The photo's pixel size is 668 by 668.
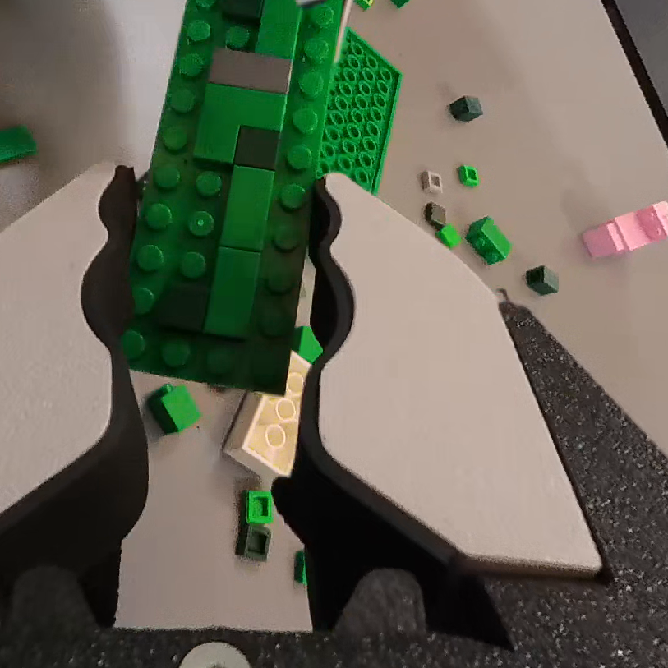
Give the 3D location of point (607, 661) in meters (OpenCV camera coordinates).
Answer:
(0.021, 0.026, 0.064)

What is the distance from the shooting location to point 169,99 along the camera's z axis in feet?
0.397

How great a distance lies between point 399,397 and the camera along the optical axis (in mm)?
83

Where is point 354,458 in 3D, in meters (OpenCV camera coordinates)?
(0.001, 0.012, 0.075)

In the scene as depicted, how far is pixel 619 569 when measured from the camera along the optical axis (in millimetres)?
71

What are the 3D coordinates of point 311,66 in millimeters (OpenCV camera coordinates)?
(-5, -55, 128)

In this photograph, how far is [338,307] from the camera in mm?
96

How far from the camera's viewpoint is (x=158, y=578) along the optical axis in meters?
0.164

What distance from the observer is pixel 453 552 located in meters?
0.069

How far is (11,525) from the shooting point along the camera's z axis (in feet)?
0.208

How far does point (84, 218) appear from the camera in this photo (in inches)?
3.98

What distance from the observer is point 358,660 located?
0.186 ft
